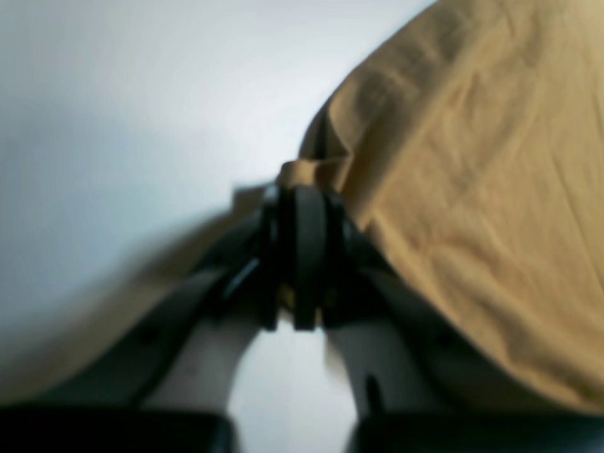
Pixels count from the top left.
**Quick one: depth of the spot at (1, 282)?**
It's 90 millimeters away.

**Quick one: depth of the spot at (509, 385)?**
It's 55 millimeters away.

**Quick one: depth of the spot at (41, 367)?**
It's 93 millimeters away.

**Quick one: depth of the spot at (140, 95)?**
It's 109 millimeters away.

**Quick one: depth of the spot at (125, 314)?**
It's 105 millimeters away.

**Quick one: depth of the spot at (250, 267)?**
It's 86 millimeters away.

